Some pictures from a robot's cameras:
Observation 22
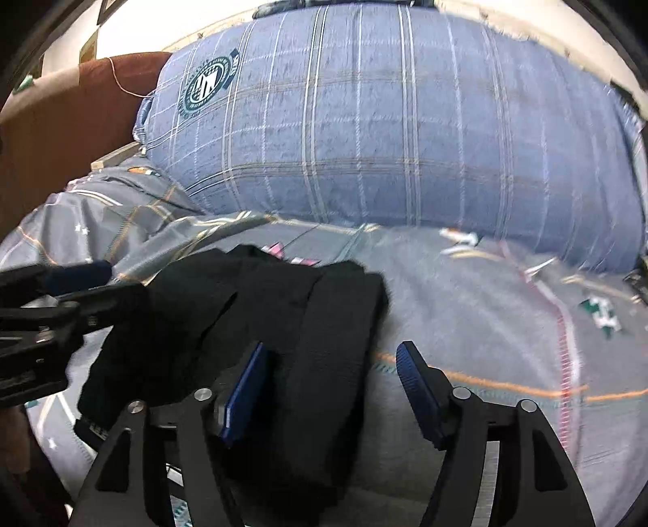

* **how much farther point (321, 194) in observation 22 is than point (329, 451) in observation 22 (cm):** 29.5
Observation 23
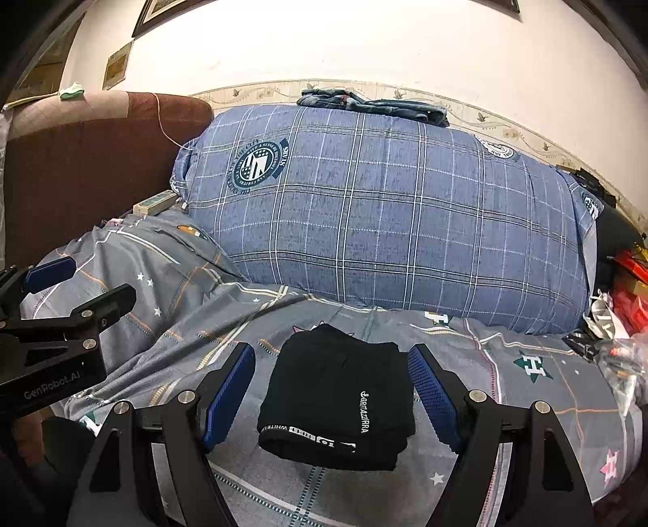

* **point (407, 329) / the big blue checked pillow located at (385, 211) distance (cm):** 25.4
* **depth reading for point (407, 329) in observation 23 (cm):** 45.7
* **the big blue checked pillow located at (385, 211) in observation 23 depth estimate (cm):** 52.2
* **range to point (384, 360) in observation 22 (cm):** 16.7
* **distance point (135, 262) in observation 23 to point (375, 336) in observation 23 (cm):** 49.0
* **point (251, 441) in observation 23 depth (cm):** 24.0
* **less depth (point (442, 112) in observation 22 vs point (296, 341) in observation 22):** point (296, 341) in observation 22
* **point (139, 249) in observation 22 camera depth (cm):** 31.2
